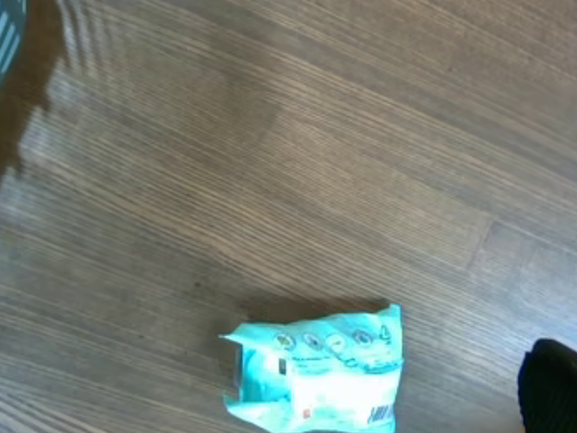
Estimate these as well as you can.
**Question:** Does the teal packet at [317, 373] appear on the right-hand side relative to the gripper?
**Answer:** Yes

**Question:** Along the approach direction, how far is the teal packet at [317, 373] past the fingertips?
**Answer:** Approximately 16.0 centimetres

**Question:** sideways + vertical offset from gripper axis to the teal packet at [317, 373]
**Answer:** 4.1 centimetres right; 16.5 centimetres down

